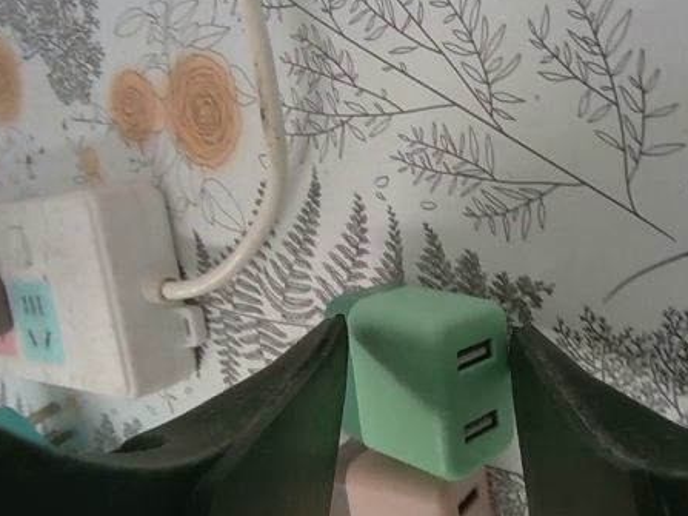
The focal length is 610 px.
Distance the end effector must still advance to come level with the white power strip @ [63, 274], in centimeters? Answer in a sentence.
The remaining forward travel before the fingers are even with the white power strip @ [63, 274] is 5.8 cm.

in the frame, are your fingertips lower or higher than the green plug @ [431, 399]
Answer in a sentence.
The fingertips are higher in the frame.

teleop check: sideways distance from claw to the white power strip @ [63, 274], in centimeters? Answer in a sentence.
The TCP must translate sideways to align with the white power strip @ [63, 274], by 13.8 cm to the left.

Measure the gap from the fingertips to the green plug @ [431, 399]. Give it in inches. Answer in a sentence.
The distance from the fingertips to the green plug @ [431, 399] is 0.7 in.

